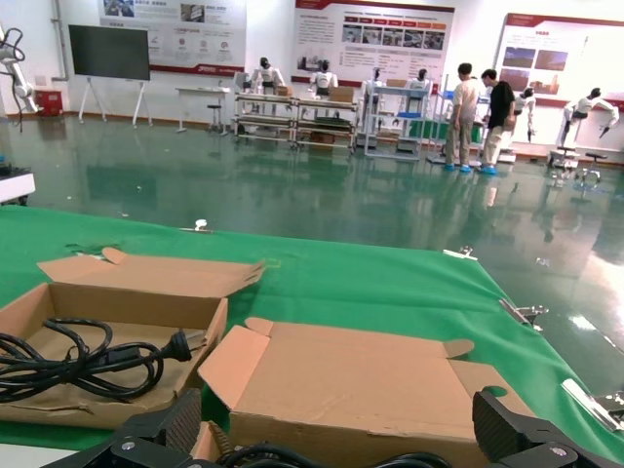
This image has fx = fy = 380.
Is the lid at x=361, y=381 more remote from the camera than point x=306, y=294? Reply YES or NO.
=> NO
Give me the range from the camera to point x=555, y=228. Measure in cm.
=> 391.8 centimeters
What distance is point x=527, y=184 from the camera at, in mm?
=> 5390 millimeters
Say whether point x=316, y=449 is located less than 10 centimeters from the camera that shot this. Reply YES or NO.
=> NO
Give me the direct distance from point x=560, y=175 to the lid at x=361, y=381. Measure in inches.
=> 272.7 inches
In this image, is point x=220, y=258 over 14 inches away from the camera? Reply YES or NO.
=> YES
